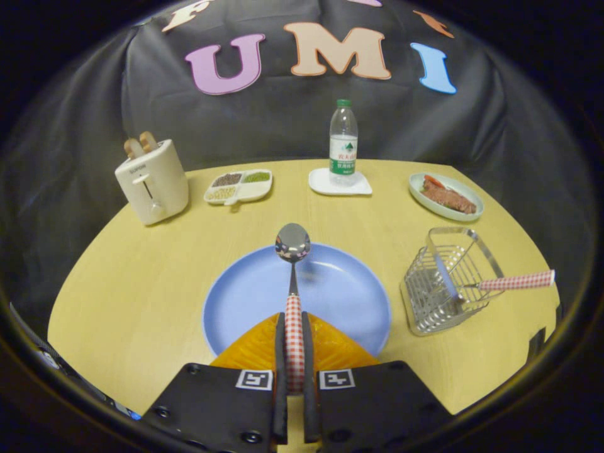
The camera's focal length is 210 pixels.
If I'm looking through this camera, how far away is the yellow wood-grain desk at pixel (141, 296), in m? 0.233 metres
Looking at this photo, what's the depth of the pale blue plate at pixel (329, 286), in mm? 252 millimetres
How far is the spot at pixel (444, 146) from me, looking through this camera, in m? 0.597 metres
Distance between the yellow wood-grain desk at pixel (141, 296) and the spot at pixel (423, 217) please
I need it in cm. 55.0 centimetres
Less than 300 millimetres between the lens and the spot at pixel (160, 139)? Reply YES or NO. NO
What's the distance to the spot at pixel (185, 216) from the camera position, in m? 0.404 metres
